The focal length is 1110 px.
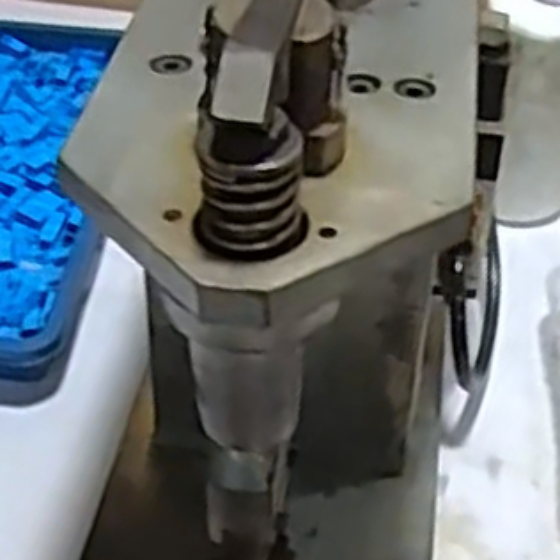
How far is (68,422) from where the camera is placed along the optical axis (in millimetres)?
565

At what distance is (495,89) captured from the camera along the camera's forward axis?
495 millimetres

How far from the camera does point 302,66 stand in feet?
1.094

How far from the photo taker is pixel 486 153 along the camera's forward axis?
0.507 meters

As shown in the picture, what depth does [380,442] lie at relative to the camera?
509 mm

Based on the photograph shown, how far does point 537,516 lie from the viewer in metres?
0.530

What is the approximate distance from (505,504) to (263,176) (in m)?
0.284

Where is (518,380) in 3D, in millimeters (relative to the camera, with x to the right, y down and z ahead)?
(129, 54, 598)

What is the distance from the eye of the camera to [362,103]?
390 millimetres

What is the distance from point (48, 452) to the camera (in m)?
0.551

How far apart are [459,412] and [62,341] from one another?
0.209 m

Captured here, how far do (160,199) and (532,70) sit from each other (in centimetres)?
33.4

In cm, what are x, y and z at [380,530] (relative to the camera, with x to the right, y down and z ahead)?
(4.6, 11.4, 50.5)

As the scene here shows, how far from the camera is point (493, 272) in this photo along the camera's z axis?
1.988 ft

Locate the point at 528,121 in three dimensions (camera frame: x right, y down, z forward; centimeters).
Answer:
(14.5, -9.2, 64.1)
